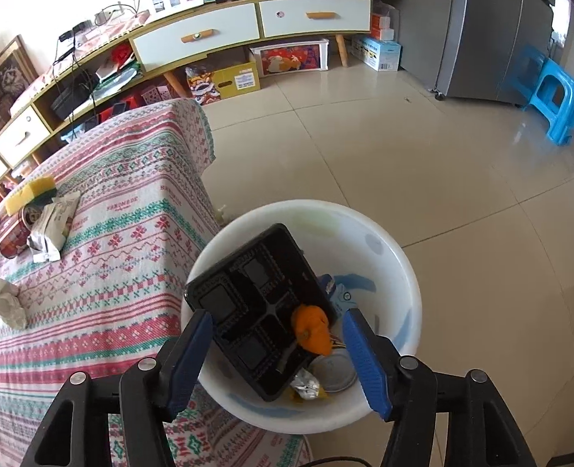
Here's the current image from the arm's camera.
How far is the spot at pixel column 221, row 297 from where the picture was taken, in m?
approx. 0.184 meters

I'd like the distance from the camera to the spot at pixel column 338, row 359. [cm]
approx. 20.6 centimeters

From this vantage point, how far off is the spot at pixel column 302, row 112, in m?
approx. 0.811 meters

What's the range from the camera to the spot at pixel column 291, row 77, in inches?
approx. 38.3 inches

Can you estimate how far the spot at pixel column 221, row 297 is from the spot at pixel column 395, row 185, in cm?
approx. 57.8 centimeters

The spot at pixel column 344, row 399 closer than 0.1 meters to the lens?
no

